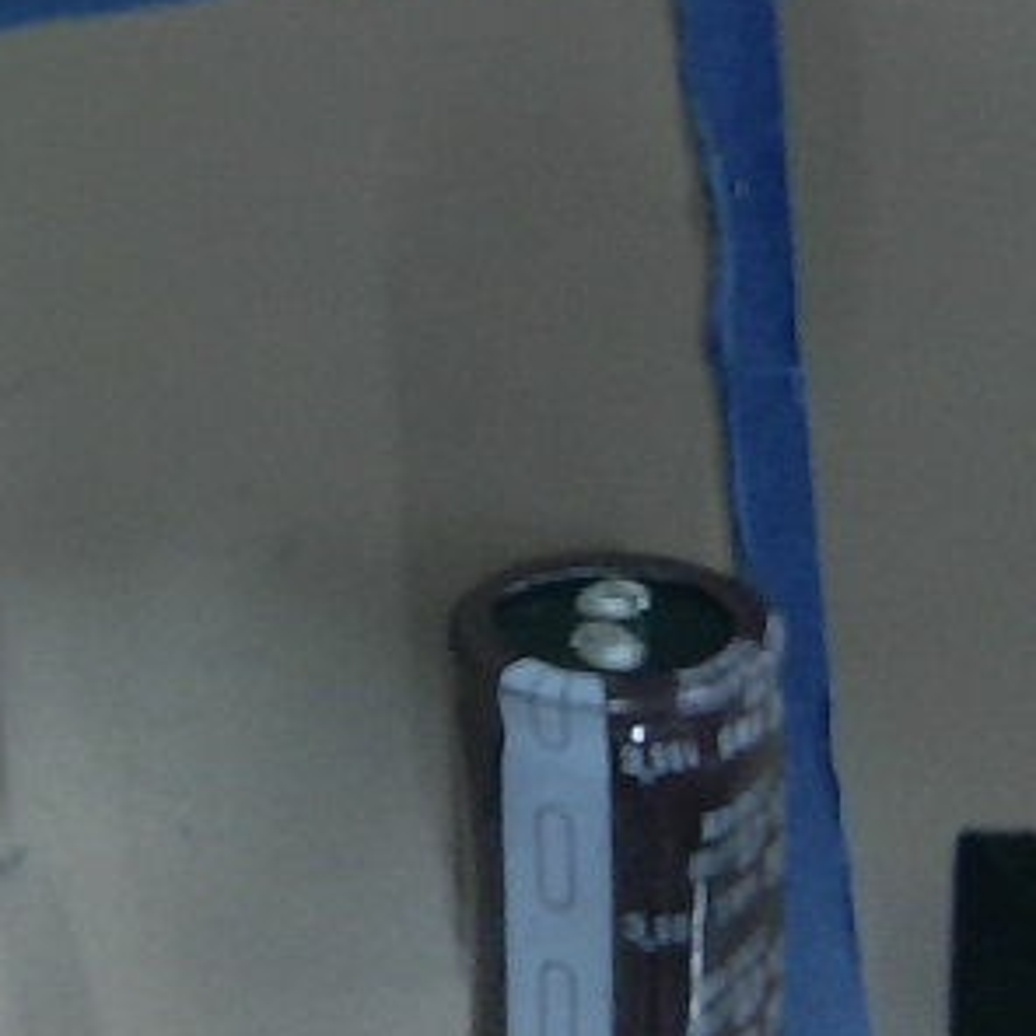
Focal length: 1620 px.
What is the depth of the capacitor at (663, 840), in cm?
14.4
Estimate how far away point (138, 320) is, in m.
0.15
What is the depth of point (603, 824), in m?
0.14
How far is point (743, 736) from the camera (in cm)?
13.9
